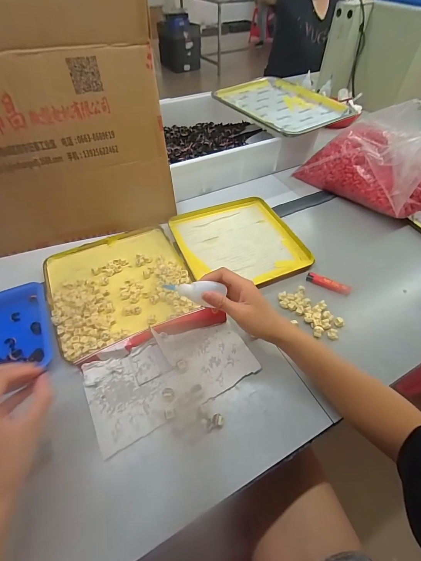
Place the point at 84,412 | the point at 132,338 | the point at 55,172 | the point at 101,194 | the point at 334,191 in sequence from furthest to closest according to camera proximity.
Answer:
the point at 334,191, the point at 101,194, the point at 55,172, the point at 132,338, the point at 84,412

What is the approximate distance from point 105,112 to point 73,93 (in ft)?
0.168

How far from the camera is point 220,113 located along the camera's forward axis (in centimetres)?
89.7

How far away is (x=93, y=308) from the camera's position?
464mm

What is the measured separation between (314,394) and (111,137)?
0.541m

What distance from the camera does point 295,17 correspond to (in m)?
1.241

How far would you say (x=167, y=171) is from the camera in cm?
57.0

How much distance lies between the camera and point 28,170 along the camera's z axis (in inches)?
18.94

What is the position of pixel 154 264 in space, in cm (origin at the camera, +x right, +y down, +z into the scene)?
(-10.8, -3.0, 53.3)

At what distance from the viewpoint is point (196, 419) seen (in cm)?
36.3

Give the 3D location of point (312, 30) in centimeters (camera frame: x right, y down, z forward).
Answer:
(47.1, -115.6, 127.4)

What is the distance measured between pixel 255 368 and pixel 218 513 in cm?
30.2

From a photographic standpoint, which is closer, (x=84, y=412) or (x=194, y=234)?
(x=84, y=412)

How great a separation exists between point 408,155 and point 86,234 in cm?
65.3

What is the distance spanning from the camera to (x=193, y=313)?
0.458 metres

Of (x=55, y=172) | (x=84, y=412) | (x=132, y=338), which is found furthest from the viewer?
(x=55, y=172)

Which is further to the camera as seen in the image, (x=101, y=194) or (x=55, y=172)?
(x=101, y=194)

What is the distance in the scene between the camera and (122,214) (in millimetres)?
590

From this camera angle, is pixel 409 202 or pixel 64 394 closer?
pixel 64 394

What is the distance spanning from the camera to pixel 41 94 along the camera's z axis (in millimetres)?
425

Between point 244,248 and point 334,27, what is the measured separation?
919 mm

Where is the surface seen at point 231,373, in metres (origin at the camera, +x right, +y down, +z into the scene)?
(0.032, 0.138, 0.410)

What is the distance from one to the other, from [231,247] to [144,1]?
40.5 cm
